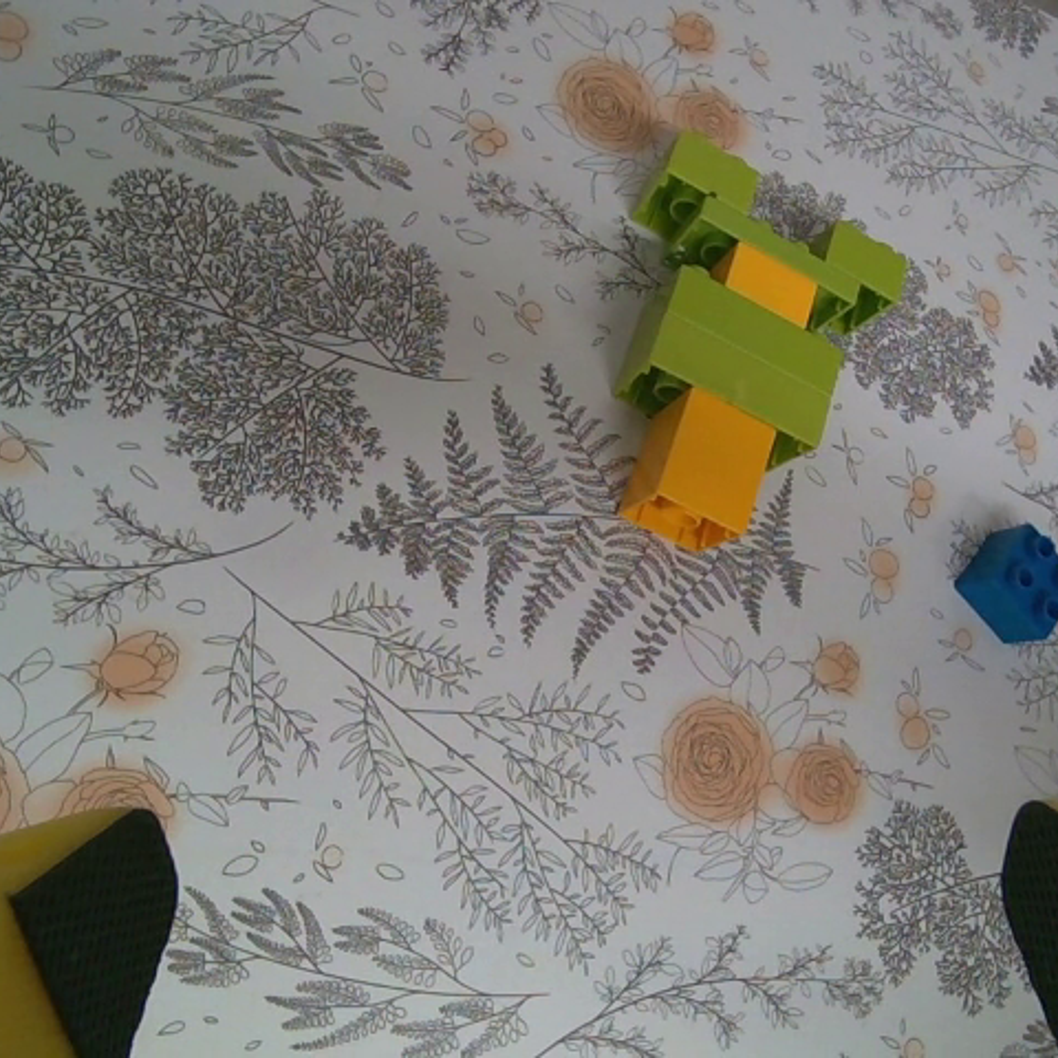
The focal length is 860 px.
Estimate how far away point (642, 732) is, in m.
0.272
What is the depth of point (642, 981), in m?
0.256
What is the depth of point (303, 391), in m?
0.259
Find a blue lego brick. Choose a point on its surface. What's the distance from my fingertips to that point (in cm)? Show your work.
Where the fingertips would meet: at (586, 844), depth ≈ 9.4 cm
Blue lego brick: at (1019, 585), depth ≈ 31.4 cm
Forward = object depth − fingertip depth = 31.4 − 9.4 = 22.0 cm
Right of the fingertips ≈ 16.4 cm
Down from the fingertips ≈ -1.4 cm
Distance = √(forward² + right² + down²) = √(22.0² + 16.4² + (-1.4)²) = 27.5 cm
